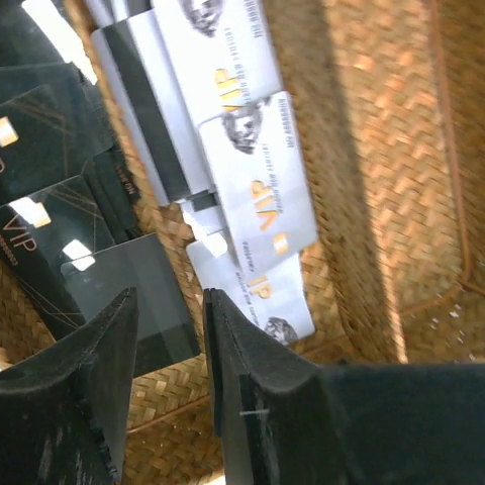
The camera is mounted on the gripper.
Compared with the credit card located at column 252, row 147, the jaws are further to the left in the image.
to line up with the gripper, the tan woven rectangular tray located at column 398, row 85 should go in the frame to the left.
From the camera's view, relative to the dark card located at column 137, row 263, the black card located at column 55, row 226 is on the left.
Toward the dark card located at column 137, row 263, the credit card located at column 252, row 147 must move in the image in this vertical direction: down.
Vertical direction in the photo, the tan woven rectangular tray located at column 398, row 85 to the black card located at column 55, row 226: down.
